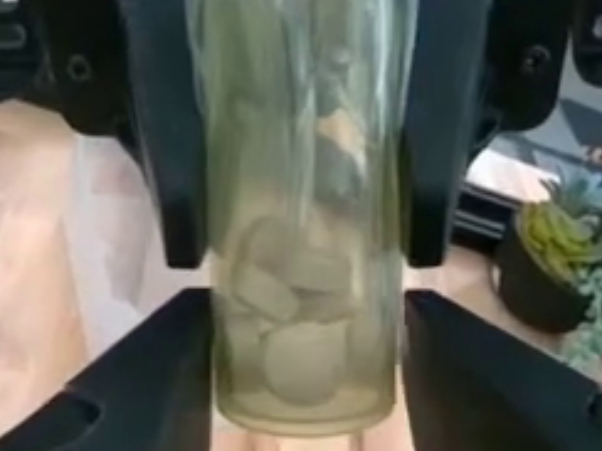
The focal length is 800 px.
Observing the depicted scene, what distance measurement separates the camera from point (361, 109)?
3.66 inches

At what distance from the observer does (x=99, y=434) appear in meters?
0.065

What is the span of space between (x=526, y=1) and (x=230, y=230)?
78 mm

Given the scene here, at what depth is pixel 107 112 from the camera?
0.497 feet

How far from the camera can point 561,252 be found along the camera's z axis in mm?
601

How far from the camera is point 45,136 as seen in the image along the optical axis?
55.8cm

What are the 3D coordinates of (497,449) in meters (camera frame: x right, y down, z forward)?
(0.019, 0.021, 0.079)

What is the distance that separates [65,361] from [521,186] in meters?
0.511

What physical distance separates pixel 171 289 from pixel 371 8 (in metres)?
0.420

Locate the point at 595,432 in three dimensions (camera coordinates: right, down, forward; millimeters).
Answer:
(24, 17, 69)

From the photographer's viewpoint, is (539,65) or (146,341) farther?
(539,65)

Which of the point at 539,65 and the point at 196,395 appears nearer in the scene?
the point at 196,395

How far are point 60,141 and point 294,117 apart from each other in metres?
0.501

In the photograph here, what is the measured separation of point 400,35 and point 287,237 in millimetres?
28

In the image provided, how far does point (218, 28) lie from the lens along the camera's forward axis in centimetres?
9.3

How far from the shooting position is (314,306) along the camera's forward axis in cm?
9.4

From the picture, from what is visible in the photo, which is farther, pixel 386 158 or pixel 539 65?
pixel 539 65

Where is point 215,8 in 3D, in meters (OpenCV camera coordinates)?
(-0.010, -0.026, 0.093)

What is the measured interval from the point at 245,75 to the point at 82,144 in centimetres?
47.4

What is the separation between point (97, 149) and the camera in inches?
21.24

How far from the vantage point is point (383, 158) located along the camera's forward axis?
9.5 centimetres
